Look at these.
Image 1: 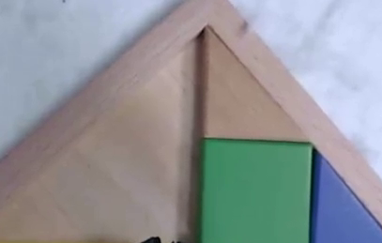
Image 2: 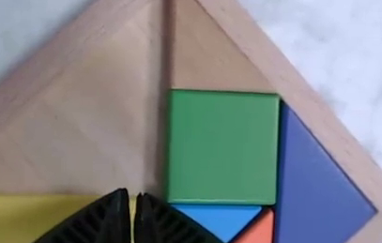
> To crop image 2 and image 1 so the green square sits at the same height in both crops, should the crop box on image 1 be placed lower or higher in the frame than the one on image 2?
Lower
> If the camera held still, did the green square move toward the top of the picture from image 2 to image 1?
No
